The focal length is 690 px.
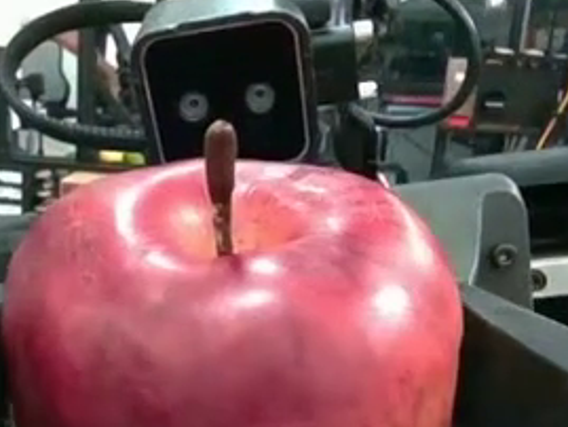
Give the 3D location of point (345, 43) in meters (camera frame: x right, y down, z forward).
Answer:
(0.016, -0.047, 0.194)

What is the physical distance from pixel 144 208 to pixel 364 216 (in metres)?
0.030

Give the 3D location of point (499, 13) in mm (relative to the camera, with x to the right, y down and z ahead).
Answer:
(1289, -1219, 4417)

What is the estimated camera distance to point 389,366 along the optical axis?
80mm

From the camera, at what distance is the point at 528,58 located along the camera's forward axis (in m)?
3.803

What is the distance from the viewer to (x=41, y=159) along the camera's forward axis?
1.617 m

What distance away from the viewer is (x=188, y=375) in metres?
0.074

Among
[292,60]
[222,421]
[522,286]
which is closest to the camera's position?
[222,421]

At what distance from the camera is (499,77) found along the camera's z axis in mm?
3772

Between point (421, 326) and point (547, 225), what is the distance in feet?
0.355

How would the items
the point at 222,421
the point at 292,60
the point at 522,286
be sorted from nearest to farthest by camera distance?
the point at 222,421
the point at 522,286
the point at 292,60

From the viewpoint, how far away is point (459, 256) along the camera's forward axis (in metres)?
0.150

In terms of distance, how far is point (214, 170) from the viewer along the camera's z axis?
0.099 metres

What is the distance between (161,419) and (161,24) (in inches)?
5.14

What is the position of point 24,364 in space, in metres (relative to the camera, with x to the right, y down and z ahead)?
(-0.033, 0.019, 0.083)

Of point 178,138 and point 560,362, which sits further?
point 178,138

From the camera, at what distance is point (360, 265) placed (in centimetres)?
8.6

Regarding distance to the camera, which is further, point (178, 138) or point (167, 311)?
point (178, 138)

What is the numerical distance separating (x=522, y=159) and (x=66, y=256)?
4.94 inches

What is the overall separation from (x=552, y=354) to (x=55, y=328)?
0.059 metres

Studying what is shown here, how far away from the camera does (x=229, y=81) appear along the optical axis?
0.184 meters

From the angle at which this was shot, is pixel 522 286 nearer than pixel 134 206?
No
